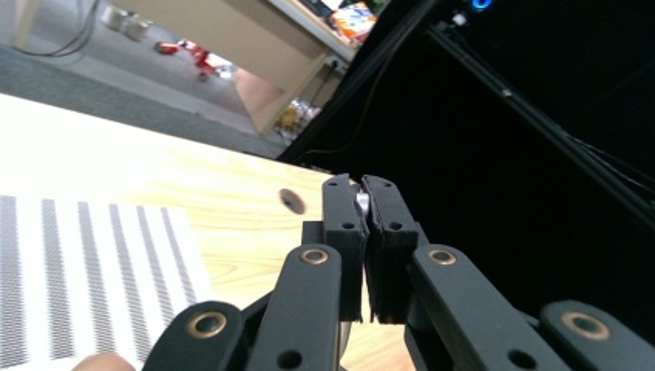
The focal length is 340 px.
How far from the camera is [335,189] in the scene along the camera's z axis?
0.334ft

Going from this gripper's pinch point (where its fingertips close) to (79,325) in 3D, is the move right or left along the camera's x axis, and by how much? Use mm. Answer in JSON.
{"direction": "left", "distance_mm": 170}

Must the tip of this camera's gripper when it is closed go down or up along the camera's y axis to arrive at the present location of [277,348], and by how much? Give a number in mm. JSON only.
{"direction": "down", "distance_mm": 16}

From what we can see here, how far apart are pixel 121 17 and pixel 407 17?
4.941ft

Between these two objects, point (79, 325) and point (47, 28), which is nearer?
point (79, 325)

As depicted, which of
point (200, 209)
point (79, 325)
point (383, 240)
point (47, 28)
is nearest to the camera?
point (383, 240)

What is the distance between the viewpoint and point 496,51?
1.25 m

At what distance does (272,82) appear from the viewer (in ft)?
6.17

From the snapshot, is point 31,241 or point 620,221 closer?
point 31,241

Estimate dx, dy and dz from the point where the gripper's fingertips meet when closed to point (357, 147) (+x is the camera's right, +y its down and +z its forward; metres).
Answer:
(0.132, -0.189, 1.483)

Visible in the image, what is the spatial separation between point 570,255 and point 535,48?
716 mm

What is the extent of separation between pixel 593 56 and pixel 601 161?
35.0 cm

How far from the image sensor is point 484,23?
1.29 meters

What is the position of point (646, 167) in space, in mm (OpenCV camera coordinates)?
(934, -53, 976)

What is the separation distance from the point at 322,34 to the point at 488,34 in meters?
0.82

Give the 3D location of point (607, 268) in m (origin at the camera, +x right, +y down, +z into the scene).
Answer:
(0.829, 0.244, 0.984)

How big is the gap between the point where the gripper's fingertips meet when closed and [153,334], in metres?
0.21

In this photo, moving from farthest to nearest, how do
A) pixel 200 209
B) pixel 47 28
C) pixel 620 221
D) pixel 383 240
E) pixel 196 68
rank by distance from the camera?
pixel 196 68 → pixel 47 28 → pixel 620 221 → pixel 200 209 → pixel 383 240

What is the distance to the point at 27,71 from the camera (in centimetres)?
119.0

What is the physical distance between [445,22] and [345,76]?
479 millimetres

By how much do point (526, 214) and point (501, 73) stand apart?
0.52 metres

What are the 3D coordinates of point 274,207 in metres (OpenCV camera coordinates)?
(-0.073, 0.030, 0.458)

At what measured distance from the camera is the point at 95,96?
1336mm

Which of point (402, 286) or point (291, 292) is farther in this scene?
point (402, 286)

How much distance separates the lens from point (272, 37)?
165.7 cm

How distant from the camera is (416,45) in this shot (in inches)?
56.42

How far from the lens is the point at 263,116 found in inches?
82.66
